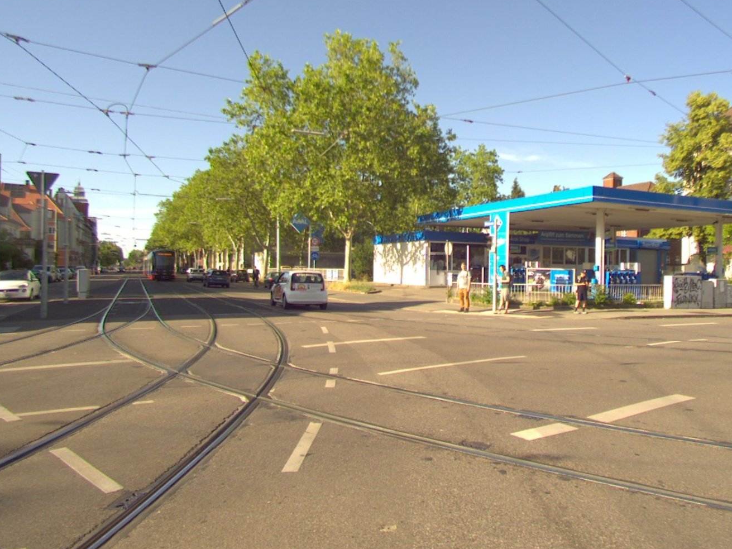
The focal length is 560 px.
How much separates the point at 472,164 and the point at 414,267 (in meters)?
38.6

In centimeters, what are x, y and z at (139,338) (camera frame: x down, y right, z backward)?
(124, -450, -1164)

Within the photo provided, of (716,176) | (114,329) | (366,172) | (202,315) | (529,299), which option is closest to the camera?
(114,329)

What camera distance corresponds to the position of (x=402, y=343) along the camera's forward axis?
10.6 metres

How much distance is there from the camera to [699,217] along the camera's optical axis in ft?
100

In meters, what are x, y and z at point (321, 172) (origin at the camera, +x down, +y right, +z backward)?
(-6.92, -2.98, -39.01)

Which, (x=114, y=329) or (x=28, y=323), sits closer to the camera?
(x=114, y=329)

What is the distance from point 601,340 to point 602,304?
37.6 ft

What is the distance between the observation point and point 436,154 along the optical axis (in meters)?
37.9

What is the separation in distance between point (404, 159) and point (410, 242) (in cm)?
795

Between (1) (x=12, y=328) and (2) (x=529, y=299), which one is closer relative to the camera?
(1) (x=12, y=328)

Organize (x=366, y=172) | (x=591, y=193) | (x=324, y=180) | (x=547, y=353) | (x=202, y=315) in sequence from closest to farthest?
1. (x=547, y=353)
2. (x=202, y=315)
3. (x=591, y=193)
4. (x=324, y=180)
5. (x=366, y=172)

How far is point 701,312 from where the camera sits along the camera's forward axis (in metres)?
21.0

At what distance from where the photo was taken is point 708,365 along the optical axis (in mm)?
7929

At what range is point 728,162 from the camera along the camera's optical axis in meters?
51.5

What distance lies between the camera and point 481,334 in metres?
12.1

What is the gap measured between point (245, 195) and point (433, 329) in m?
45.9

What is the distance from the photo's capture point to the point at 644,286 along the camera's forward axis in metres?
22.9

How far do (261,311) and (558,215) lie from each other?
20.3 metres

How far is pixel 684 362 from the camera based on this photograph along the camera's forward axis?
27.2ft

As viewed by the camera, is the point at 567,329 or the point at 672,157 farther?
the point at 672,157

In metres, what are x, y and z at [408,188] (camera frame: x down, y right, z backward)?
(-5.61, 2.95, -37.24)

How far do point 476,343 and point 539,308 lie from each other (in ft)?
38.6
